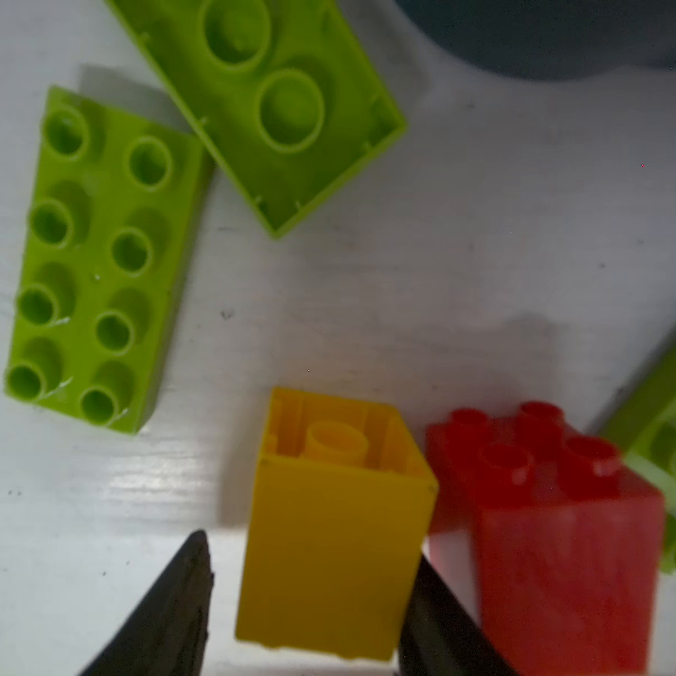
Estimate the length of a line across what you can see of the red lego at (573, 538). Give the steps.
True span ≈ 3.3 cm
Edges: (472, 544), (664, 533)
Apparent span = √((664 − 472)² + (544 − 533)²) = 192 px
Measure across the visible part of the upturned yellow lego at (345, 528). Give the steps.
True span ≈ 3.1 cm
Edges: (250, 513), (423, 541)
Apparent span = √((423 − 250)² + (541 − 513)²) = 175 px
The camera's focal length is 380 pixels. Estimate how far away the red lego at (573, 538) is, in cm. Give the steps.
Depth = focal length × true span / apparent span = 380 × 3.3 / 192 = 6.5 cm
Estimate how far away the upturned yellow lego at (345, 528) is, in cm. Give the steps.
Depth = focal length × true span / apparent span = 380 × 3.1 / 175 = 6.7 cm
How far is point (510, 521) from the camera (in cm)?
6.7
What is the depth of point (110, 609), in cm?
11.2
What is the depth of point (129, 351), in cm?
8.4
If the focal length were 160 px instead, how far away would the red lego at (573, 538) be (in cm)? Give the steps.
Depth = focal length × true span / apparent span = 160 × 3.3 / 192 = 2.8 cm
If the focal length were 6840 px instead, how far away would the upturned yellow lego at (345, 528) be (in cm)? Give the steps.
Depth = focal length × true span / apparent span = 6840 × 3.1 / 175 = 121.2 cm
